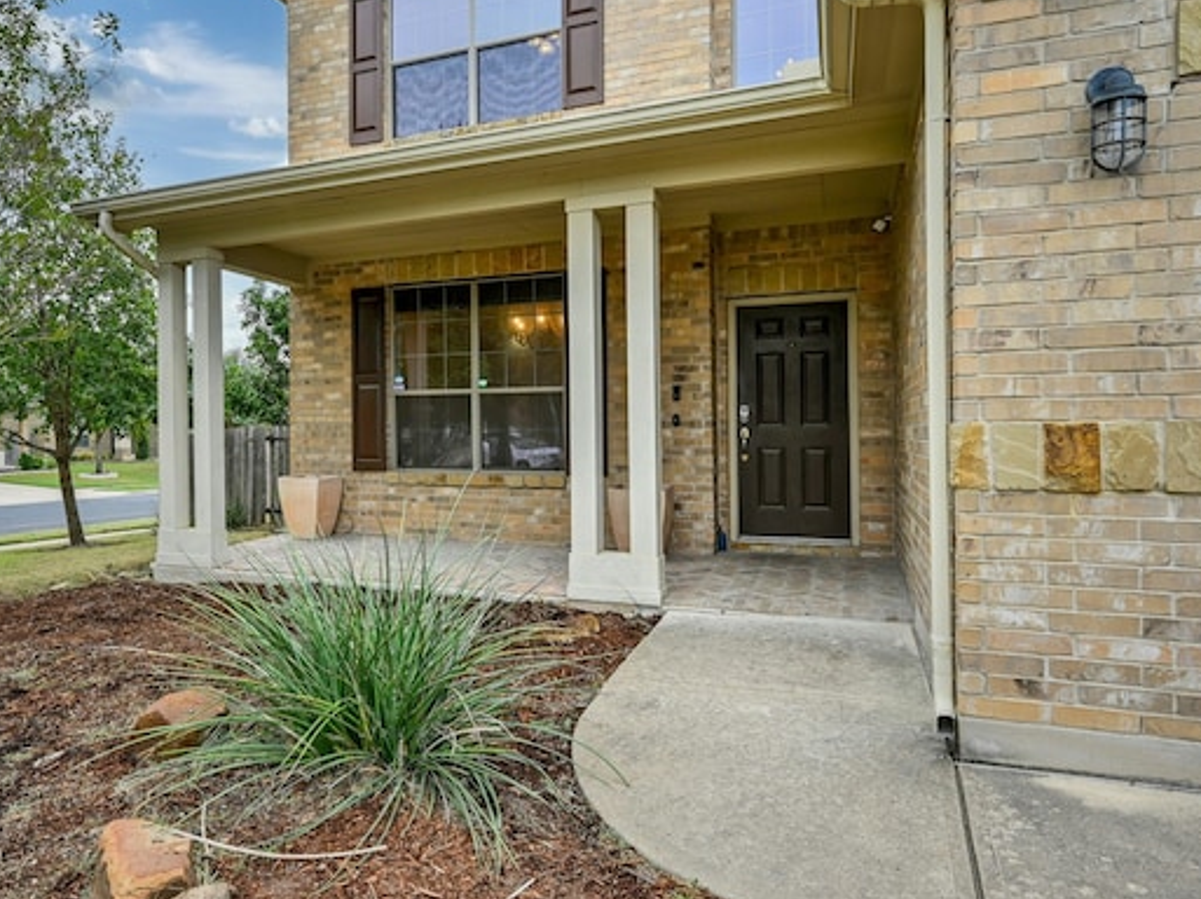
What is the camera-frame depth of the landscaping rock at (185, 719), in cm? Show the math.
Edge pixels: (211, 688), (158, 750)
Real size parallel to the image plane ≈ 28.0 cm
Apparent size = √((211 - 158)² + (750 - 688)²) = 82 px
Focal length ≈ 790 px
Distance from the camera = focal length · real size / apparent size = 790 · 28.0 / 82 = 269.8 cm
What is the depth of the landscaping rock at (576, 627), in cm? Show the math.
Edge pixels: (544, 637), (601, 622)
Real size parallel to the image plane ≈ 31.5 cm
Apparent size = √((601 - 544)² + (637 - 622)²) = 59 px
Distance from the camera = focal length · real size / apparent size = 790 · 31.5 / 59 = 421.8 cm
